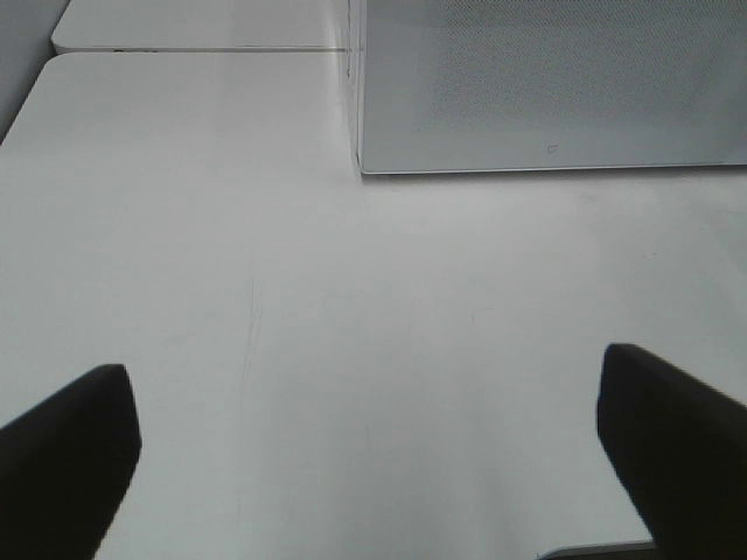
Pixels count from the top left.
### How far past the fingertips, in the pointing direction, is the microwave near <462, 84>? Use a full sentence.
Along where the gripper points, the separation between its tips and the microwave near <462, 84> is 37.7 cm.

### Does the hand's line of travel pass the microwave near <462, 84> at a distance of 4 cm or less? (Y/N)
N

